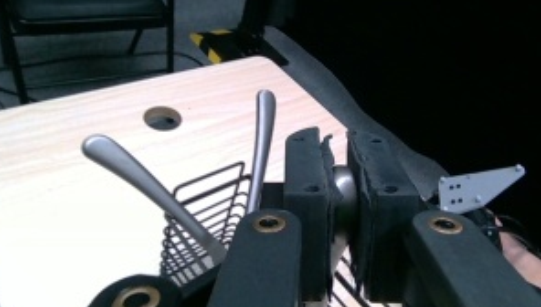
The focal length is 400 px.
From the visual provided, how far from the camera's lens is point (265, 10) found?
167.4 centimetres

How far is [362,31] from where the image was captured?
4.486ft

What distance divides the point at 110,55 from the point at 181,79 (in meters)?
1.14

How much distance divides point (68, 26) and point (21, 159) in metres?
0.73

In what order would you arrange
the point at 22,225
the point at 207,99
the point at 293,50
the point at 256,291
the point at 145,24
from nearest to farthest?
the point at 256,291 < the point at 22,225 < the point at 207,99 < the point at 145,24 < the point at 293,50

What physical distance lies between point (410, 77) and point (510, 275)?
126.7cm

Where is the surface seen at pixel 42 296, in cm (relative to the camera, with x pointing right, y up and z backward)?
(-19.4, -12.3, -35.8)

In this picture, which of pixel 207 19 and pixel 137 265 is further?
pixel 207 19

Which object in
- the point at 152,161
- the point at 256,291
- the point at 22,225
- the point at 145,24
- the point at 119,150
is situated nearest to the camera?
the point at 256,291

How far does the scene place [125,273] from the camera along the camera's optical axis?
388mm

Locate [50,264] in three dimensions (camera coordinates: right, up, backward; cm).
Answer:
(-19.9, -10.1, -37.9)

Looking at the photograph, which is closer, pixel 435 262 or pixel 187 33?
pixel 435 262

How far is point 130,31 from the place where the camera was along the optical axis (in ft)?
5.74

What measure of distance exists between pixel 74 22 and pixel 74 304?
2.933 feet

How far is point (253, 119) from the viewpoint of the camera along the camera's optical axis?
58.4cm

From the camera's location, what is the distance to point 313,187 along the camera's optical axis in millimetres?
82

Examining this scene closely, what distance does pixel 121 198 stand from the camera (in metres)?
0.44

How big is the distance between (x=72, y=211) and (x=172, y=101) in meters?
0.21

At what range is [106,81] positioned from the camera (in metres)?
1.50

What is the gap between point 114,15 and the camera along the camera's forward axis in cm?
108.6

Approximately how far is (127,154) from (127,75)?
4.550 feet

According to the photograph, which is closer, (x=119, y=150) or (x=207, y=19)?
(x=119, y=150)

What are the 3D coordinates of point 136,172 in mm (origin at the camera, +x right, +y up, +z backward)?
(-87, -12, -267)
